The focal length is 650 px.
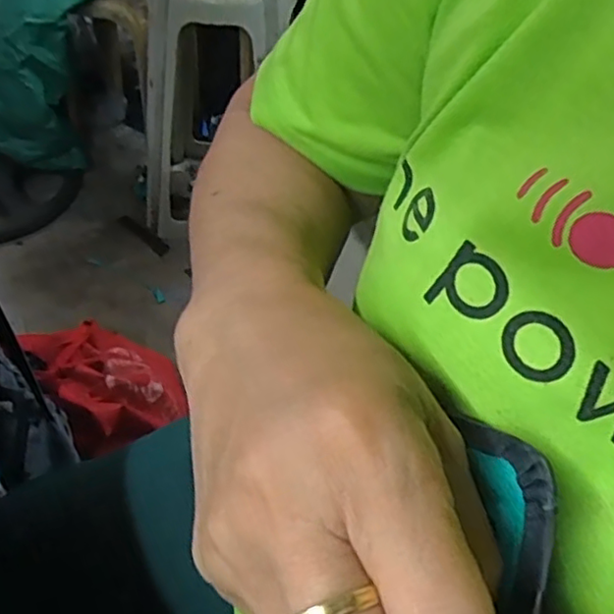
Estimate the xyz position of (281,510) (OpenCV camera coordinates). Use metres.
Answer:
(-0.005, 0.043, 0.134)

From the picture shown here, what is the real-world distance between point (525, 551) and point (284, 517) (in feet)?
0.216

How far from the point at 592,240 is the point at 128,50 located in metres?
1.758

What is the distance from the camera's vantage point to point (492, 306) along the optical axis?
18.8 centimetres

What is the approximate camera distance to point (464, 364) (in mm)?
191

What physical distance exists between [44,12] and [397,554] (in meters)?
1.492

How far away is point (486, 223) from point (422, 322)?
3.5 cm

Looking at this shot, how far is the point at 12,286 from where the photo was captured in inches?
54.50

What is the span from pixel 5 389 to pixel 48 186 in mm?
910

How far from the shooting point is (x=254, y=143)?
0.316 meters

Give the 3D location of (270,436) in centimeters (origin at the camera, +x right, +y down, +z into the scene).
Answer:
(-0.8, 2.9, 14.2)

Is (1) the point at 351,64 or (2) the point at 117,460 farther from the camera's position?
(2) the point at 117,460

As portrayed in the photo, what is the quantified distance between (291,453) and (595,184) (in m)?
0.102

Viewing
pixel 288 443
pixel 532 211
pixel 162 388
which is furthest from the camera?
pixel 162 388

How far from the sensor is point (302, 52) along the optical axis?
0.286 meters

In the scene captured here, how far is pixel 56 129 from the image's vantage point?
1.550 m

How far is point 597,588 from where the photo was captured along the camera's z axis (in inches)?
6.49

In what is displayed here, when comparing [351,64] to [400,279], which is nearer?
[400,279]

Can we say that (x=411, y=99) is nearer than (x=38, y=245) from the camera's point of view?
Yes

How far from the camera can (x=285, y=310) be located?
0.627 ft

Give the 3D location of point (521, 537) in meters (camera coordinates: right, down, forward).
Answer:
(0.053, 0.057, 0.162)

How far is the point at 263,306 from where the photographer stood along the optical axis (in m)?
0.197

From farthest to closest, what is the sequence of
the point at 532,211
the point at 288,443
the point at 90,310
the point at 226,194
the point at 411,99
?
the point at 90,310, the point at 226,194, the point at 411,99, the point at 532,211, the point at 288,443
